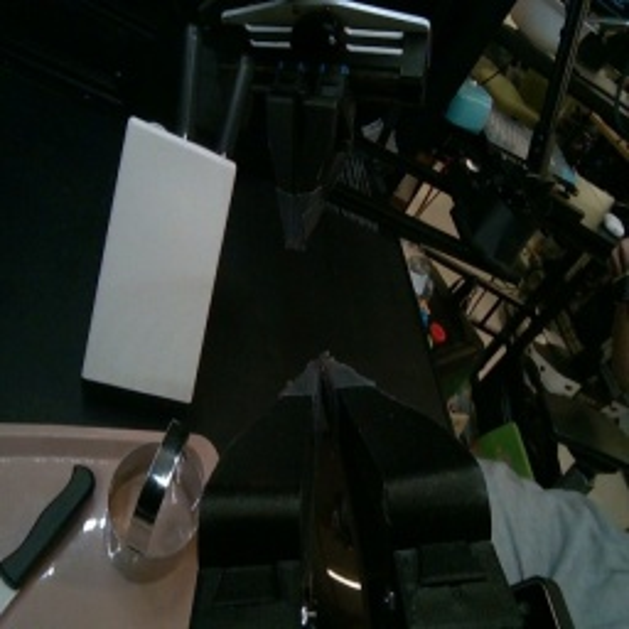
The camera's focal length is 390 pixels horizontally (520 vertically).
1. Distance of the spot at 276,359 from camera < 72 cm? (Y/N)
Y
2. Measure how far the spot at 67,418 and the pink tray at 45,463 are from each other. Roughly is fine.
3 cm
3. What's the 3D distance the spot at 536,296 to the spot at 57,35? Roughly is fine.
149 cm
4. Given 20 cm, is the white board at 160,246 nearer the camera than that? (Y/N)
N
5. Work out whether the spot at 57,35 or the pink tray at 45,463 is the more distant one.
the spot at 57,35
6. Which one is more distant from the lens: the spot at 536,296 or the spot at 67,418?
the spot at 536,296
